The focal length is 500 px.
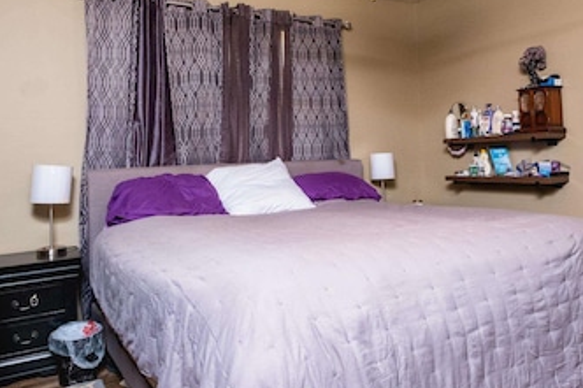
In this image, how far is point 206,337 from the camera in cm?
133

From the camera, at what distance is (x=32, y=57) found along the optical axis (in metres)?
3.04

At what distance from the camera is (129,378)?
2265 millimetres

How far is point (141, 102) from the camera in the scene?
3222 millimetres

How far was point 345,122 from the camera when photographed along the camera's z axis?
404 centimetres

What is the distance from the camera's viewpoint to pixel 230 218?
2612 mm

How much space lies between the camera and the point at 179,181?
2995mm

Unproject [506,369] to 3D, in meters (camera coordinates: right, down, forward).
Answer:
(0.68, 0.55, 1.59)

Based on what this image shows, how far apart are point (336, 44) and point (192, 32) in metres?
1.20

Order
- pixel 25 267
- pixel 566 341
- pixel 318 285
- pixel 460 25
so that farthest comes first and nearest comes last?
pixel 460 25
pixel 25 267
pixel 566 341
pixel 318 285

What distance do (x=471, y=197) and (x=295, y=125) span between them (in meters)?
1.55

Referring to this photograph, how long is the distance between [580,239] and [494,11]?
243 cm

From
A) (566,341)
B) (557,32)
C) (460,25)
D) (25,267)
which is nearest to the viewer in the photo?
(566,341)

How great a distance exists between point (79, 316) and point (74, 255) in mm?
496

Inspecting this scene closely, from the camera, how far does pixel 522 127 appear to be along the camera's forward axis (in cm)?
344

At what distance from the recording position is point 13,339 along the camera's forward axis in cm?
263

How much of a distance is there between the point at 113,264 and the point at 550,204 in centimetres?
286

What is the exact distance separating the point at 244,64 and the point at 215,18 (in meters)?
0.37

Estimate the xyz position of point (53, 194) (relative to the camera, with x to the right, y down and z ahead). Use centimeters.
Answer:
(-131, -1, 280)

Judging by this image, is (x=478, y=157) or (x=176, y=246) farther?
(x=478, y=157)

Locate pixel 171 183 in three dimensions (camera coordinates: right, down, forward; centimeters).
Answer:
(-70, -7, 295)

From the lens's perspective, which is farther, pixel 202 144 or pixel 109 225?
pixel 202 144

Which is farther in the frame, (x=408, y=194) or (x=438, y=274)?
(x=408, y=194)
